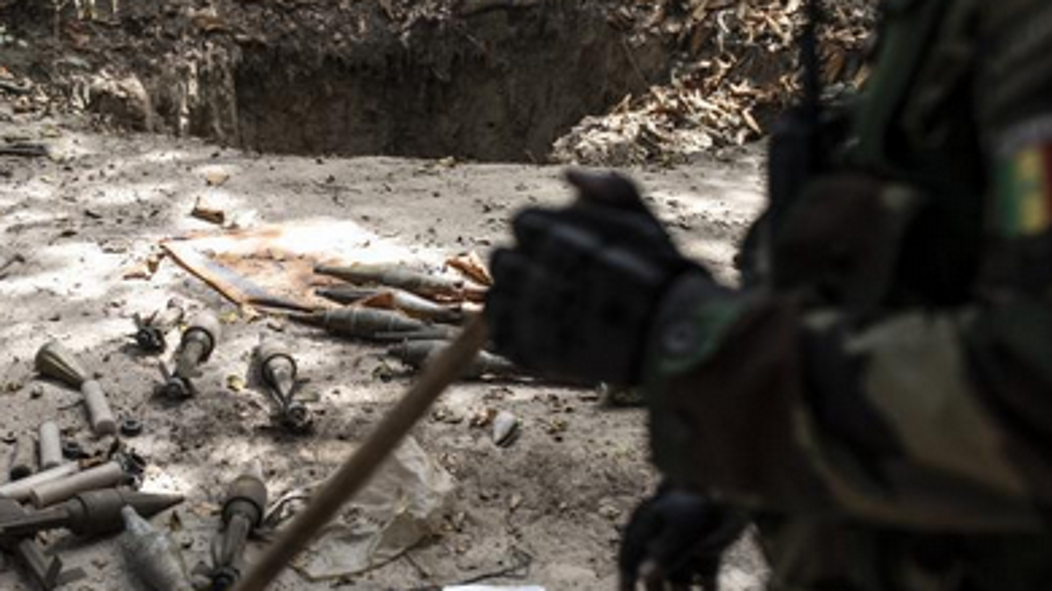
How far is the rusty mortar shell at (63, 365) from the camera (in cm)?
493.4
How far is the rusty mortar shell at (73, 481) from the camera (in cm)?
419.5
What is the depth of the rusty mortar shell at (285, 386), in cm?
473.8
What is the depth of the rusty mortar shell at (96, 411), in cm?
463.3
